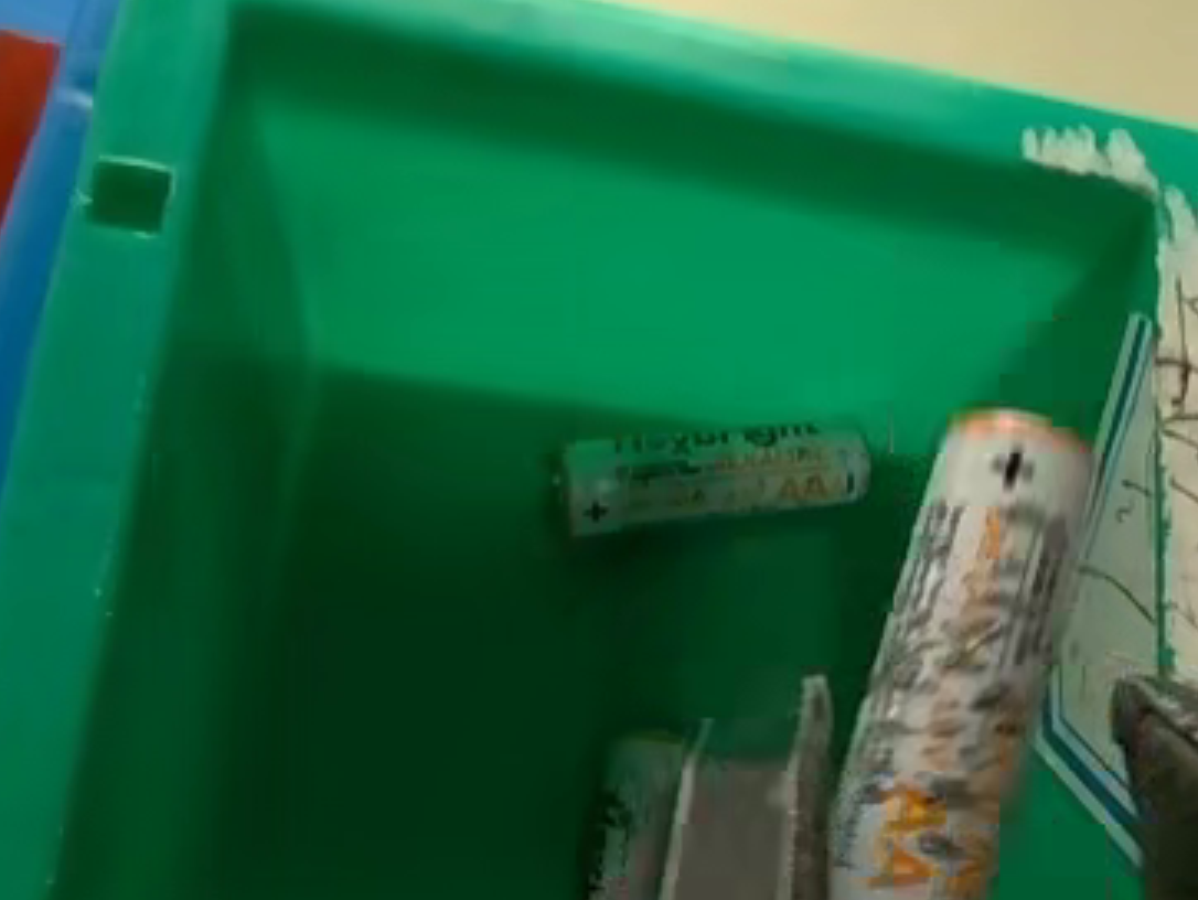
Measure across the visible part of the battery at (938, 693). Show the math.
Physical size ≈ 1.9 cm
Endpoints: (871, 675), (1034, 719)
Size in pixels = √((1034 − 871)² + (719 − 675)²) = 169 px
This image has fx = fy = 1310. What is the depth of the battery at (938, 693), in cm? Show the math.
Depth = focal length × physical size ÷ size in pixels = 1310 × 1.9 ÷ 169 = 14.7 cm
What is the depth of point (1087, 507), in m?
0.154
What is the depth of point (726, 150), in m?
0.150
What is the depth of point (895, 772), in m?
0.140
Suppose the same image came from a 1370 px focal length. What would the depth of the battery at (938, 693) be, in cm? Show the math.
Depth = focal length × physical size ÷ size in pixels = 1370 × 1.9 ÷ 169 = 15.4 cm
